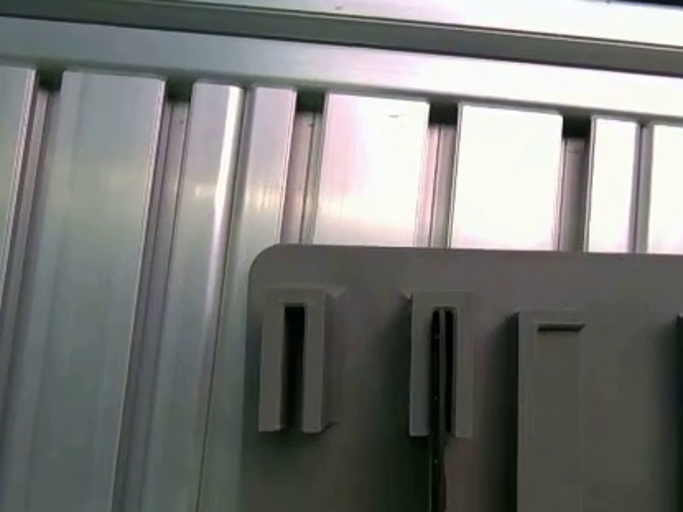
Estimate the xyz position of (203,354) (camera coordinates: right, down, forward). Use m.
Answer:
(-0.039, 0.028, 0.185)

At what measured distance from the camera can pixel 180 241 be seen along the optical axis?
190mm

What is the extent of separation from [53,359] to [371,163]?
4.18 inches

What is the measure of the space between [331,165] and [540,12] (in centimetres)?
7.6

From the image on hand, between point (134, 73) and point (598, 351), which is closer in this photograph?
point (598, 351)

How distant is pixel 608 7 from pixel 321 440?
0.151m

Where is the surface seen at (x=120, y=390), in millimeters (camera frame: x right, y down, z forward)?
(-62, 38, 185)

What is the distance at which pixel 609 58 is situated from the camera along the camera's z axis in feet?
0.632

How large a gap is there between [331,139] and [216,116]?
34mm

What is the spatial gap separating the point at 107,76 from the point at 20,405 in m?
0.098

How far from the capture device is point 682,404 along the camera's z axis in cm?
16.9

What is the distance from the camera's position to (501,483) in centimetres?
17.0

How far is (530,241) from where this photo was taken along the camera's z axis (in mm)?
185

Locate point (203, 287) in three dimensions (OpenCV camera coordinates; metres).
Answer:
(-0.039, 0.009, 0.188)

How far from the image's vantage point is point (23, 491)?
0.596 ft

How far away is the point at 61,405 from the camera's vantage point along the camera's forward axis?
0.185 meters

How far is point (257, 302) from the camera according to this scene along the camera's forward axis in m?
0.180

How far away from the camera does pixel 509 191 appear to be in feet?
0.617

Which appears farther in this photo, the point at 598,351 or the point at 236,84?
the point at 236,84

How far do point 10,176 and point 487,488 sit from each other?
161 mm
